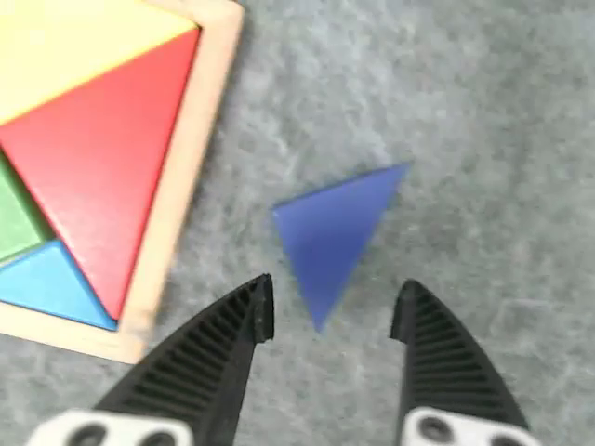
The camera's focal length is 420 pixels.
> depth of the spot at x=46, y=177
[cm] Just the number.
13.0
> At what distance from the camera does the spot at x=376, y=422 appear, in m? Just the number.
0.166
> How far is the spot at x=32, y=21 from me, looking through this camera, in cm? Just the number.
12.2
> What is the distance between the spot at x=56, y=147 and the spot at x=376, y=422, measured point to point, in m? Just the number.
0.150
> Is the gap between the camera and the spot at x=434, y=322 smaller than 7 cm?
no
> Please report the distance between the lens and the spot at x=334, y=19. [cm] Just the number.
14.1
